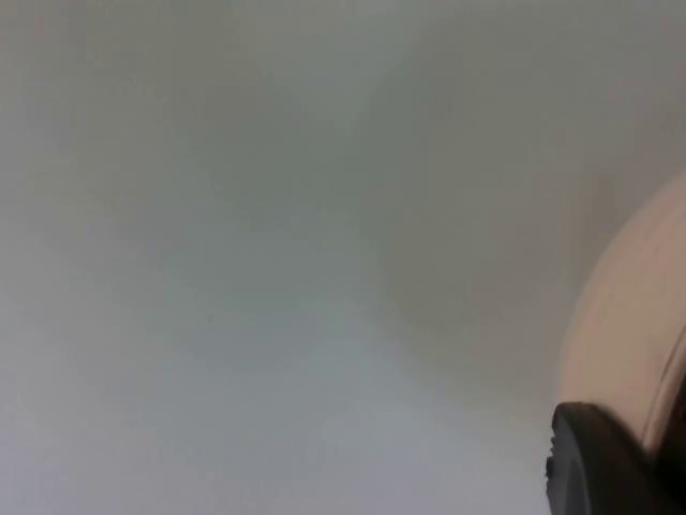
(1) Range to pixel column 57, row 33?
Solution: That's 188 millimeters.
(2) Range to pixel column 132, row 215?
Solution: That's 197 millimeters.
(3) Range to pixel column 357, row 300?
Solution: That's 208 millimeters.
